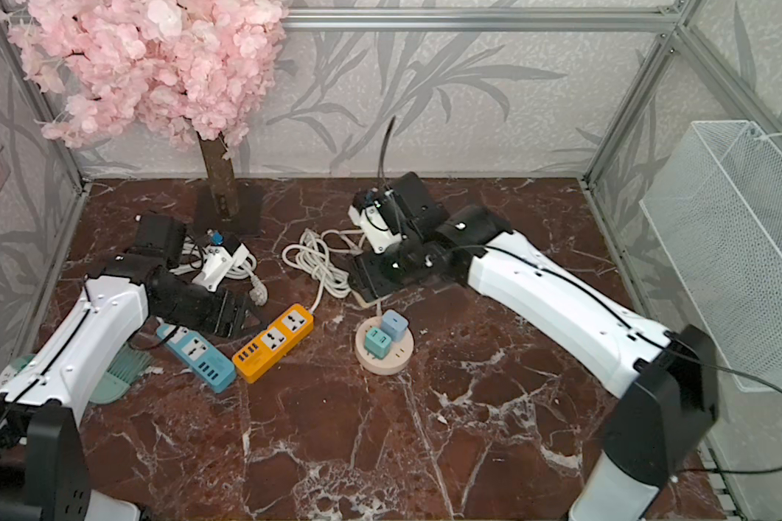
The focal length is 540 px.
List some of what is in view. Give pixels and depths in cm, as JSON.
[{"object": "blue charger plug", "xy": [393, 326], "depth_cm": 92.2}, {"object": "teal charger plug", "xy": [375, 343], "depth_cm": 89.4}, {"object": "round pink power socket", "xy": [400, 354], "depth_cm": 92.8}]
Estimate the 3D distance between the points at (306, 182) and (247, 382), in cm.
48.1
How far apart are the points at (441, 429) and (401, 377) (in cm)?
10.3
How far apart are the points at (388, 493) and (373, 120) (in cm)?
71.9
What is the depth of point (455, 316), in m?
1.014
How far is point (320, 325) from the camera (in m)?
0.993
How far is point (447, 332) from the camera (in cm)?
98.6
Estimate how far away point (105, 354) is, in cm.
53.3
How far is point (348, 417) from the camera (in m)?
0.887
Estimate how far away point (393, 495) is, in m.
0.812
